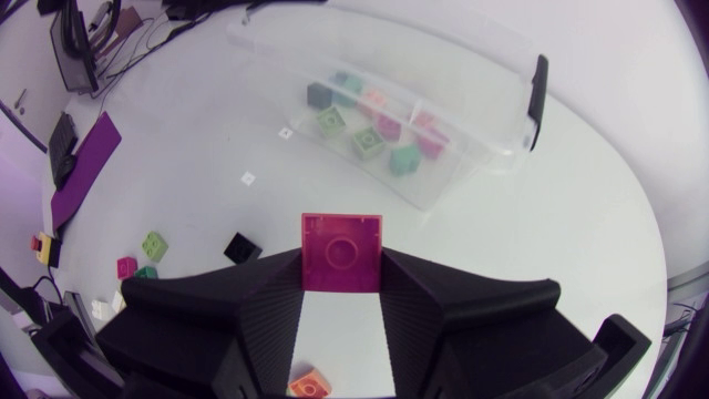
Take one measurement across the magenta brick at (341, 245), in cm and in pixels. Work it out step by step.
Actual span ~ 3.2 cm
Edges: (341, 214), (341, 292)
Apparent span = 292 - 214 = 78 px
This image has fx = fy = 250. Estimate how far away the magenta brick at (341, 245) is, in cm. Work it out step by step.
Depth = focal length * actual span / apparent span = 250 * 3.2 / 78 = 10.3 cm
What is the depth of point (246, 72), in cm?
42.2
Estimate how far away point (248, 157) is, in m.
0.335
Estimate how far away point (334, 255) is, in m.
0.097
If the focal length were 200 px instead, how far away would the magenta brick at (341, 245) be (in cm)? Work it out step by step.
Depth = focal length * actual span / apparent span = 200 * 3.2 / 78 = 8.2 cm
